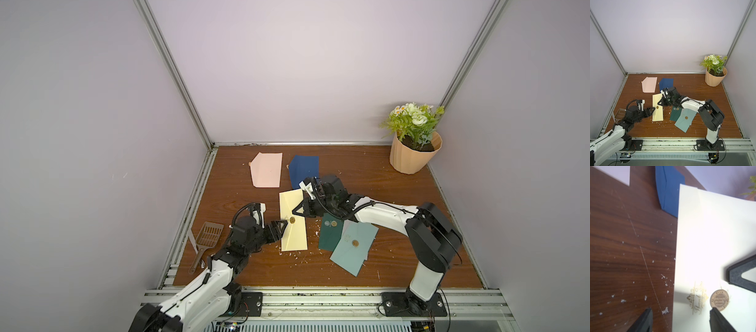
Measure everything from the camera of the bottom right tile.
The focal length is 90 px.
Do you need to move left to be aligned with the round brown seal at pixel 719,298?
No.
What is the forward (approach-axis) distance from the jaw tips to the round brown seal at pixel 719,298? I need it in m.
0.006 meters.
